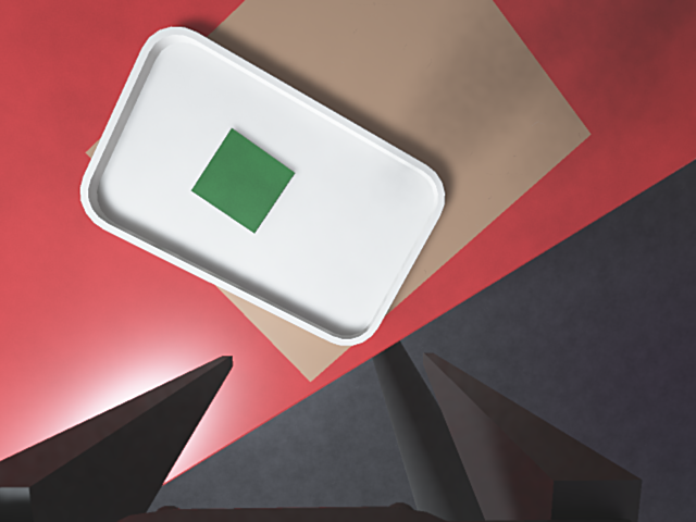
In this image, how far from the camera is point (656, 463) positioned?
3.958ft

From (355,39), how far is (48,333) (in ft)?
1.070

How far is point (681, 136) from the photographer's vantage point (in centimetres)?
23.9

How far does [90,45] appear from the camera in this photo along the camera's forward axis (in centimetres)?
21.2

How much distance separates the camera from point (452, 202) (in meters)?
0.235

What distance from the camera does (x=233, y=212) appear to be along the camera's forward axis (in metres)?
0.223

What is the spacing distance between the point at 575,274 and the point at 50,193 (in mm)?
1397

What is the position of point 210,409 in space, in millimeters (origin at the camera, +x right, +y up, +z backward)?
(-114, -123, -244)

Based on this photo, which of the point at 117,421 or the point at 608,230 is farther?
the point at 608,230

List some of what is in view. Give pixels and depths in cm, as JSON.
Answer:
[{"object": "tray", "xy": [315, 224], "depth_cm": 22.9}, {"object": "tile", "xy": [243, 181], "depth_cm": 22.1}]

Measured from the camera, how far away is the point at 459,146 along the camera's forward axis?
23.1cm

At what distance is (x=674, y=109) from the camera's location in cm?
23.6

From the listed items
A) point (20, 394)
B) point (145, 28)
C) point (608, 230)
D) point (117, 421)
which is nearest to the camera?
point (117, 421)

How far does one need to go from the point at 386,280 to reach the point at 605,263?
1.277 metres

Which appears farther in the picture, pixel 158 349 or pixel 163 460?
pixel 158 349

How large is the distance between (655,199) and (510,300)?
25.46 inches

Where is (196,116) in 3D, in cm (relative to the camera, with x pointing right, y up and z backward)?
(-11.1, 10.6, -21.6)

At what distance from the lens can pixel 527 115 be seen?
231mm
